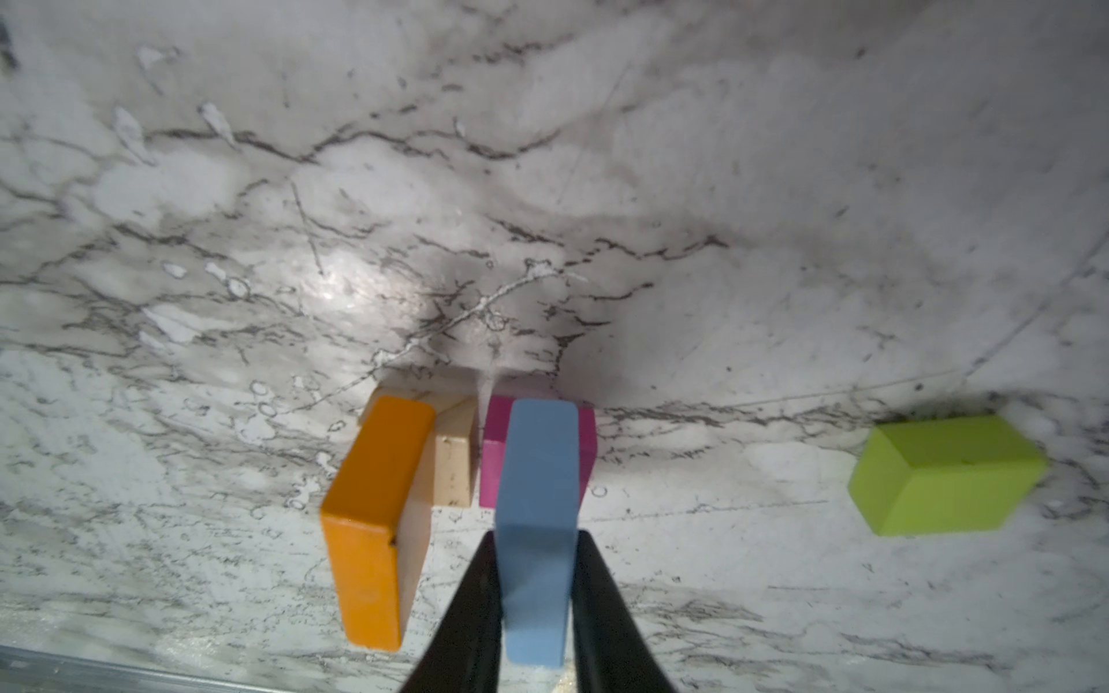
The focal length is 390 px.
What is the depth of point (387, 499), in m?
0.072
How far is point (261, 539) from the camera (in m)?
0.160
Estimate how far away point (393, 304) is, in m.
0.095
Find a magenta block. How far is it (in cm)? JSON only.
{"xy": [498, 412], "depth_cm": 10.5}
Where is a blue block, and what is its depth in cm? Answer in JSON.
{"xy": [537, 499], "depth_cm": 6.9}
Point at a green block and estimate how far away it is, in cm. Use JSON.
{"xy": [941, 474], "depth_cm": 9.7}
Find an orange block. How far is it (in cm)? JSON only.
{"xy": [375, 513], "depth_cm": 7.1}
